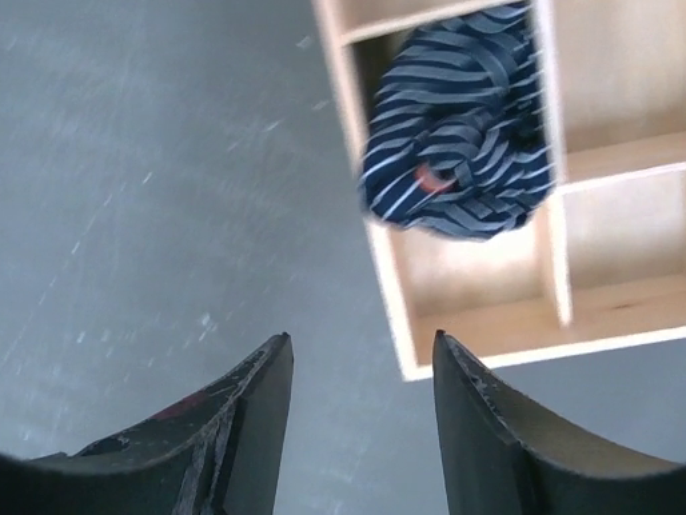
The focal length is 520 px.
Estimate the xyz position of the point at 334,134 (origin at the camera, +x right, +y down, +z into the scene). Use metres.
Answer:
(-0.004, -0.061, 0.263)

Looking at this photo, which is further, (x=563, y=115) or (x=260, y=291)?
(x=260, y=291)

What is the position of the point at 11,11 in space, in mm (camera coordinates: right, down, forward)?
(-158, -117, 260)

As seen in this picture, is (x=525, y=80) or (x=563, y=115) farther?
(x=563, y=115)

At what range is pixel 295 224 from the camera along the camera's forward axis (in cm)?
28.3

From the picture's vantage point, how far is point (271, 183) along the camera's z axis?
0.905 feet

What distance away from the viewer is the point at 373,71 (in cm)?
23.6

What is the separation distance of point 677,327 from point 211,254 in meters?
0.236

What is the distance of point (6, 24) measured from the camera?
263 mm

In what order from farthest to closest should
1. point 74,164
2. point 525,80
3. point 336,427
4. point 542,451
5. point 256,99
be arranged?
point 336,427 > point 74,164 > point 256,99 > point 525,80 > point 542,451

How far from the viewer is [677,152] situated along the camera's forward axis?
0.695 ft

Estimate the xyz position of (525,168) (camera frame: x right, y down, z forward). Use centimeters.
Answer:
(7.0, -3.4, 19.7)

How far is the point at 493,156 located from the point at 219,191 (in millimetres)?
151

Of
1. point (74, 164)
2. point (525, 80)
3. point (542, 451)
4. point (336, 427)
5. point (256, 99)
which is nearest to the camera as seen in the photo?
point (542, 451)

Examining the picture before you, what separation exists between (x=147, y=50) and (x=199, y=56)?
2.6 cm

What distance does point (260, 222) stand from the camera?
0.284 meters

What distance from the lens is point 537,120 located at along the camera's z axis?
20.3 centimetres

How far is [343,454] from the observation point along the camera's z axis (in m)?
0.336

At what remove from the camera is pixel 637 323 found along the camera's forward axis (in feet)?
0.767

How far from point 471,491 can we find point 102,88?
260 mm

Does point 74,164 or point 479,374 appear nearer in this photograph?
point 479,374

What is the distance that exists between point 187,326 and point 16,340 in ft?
0.367

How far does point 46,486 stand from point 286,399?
97 millimetres
